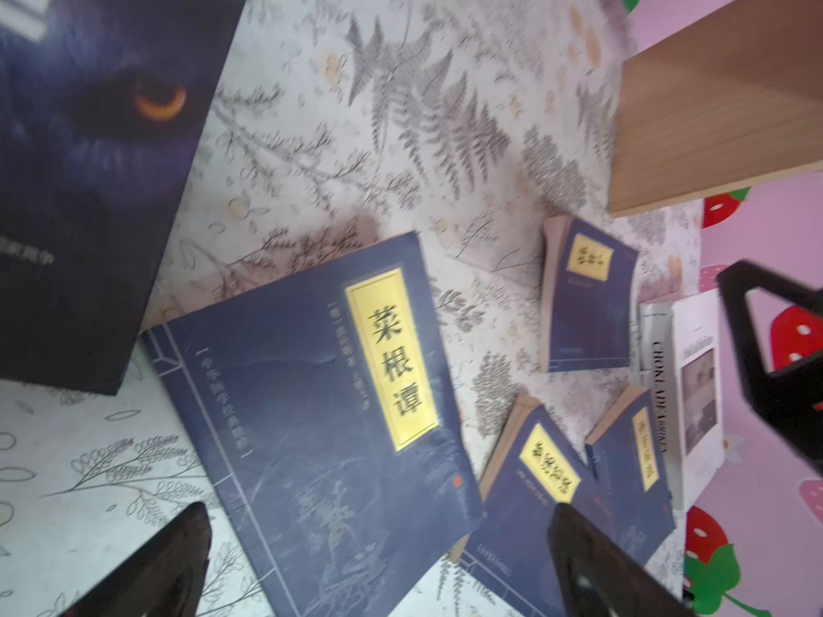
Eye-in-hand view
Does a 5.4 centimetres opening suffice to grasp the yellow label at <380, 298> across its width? Yes.
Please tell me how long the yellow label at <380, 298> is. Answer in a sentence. It's 9.1 centimetres long.
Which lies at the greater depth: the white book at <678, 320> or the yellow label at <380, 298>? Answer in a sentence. It's the white book.
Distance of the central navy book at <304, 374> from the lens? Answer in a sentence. Its depth is about 16.7 centimetres.
